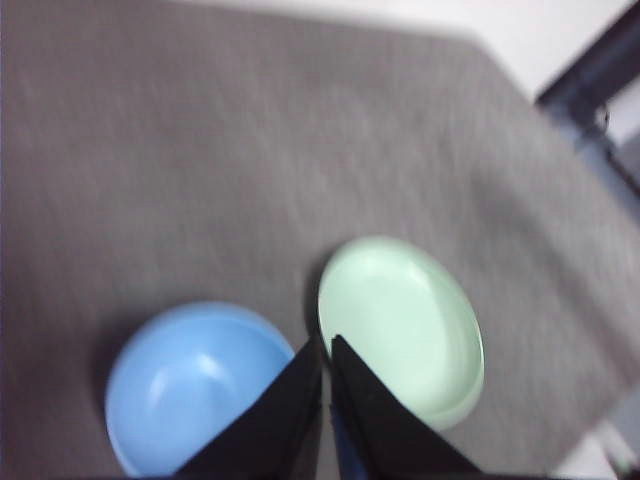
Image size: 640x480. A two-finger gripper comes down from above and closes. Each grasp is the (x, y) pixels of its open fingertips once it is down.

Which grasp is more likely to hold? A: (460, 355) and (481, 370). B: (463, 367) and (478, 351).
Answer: A

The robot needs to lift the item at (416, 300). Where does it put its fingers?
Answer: [[449, 361], [493, 390]]

